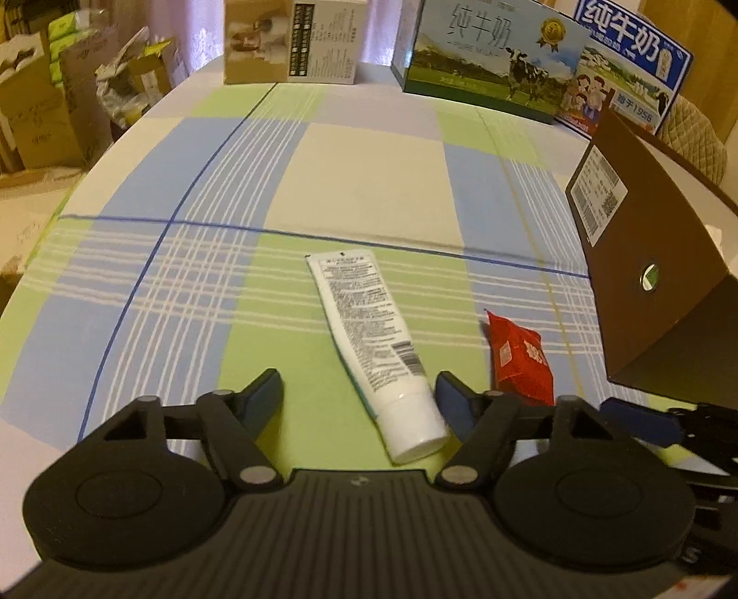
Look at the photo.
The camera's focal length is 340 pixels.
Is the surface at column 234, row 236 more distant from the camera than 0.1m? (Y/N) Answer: Y
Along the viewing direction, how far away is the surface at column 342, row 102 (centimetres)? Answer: around 37.0cm
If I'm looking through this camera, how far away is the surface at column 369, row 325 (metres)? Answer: around 0.180m
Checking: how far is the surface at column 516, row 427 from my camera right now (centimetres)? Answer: around 8.3cm
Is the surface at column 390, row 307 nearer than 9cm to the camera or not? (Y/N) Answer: N
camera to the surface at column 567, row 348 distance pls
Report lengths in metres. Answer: around 0.202m
